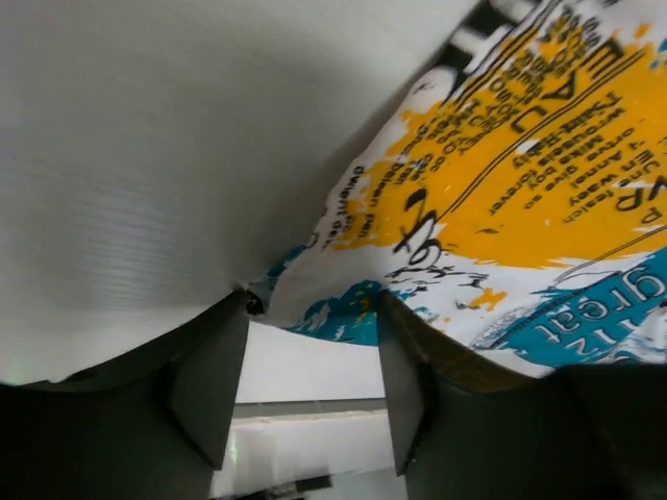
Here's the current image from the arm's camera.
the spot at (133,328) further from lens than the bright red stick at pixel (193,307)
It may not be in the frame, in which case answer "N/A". N/A
